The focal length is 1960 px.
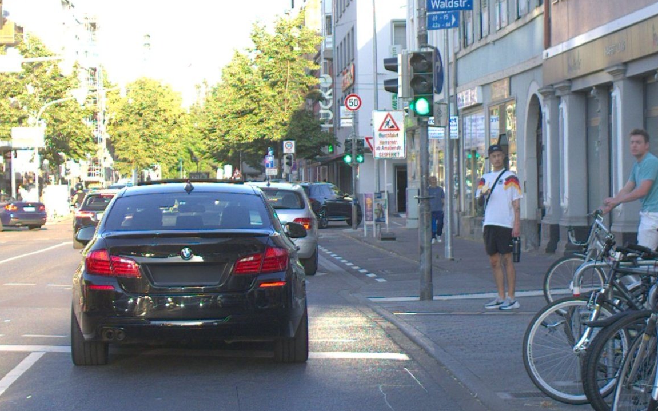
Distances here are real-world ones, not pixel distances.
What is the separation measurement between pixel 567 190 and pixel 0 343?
21.6 metres

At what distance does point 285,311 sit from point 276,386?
62 centimetres

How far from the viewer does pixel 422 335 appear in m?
18.7

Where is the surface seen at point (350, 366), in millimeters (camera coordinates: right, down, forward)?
(171, 1251, 15333)

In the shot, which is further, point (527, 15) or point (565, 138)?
point (527, 15)

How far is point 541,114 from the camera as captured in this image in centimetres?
4213

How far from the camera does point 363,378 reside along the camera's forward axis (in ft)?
48.4

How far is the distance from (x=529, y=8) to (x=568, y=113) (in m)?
6.45

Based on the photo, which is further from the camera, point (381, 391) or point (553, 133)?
point (553, 133)

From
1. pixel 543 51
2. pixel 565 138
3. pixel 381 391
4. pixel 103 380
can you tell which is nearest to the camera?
pixel 381 391

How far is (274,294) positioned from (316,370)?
120 cm

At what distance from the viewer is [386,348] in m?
17.1

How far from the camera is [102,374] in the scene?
15.2 m

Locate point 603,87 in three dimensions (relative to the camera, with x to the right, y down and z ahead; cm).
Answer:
(483, -208, 3473)

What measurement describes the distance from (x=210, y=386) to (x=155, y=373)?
113 cm

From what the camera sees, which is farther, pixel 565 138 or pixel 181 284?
pixel 565 138

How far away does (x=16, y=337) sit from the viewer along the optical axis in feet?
61.3

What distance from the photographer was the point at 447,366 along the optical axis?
15.6m

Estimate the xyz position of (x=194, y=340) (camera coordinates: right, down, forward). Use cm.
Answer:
(-100, 100, 1454)

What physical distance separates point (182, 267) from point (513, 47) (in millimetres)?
32688

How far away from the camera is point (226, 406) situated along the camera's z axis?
1293 cm

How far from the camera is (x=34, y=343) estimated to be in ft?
58.5

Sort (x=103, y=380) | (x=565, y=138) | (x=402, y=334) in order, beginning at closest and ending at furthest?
(x=103, y=380) < (x=402, y=334) < (x=565, y=138)
